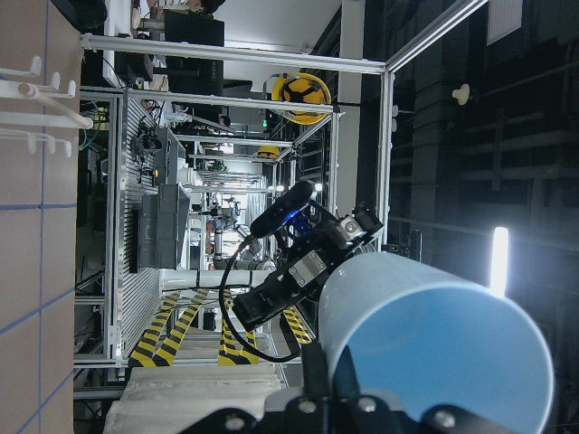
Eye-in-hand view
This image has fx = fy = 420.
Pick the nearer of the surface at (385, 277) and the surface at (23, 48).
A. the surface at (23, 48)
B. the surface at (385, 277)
B
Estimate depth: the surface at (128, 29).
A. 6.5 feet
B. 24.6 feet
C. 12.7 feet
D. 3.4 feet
A
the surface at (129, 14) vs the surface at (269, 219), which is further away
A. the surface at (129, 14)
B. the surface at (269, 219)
A
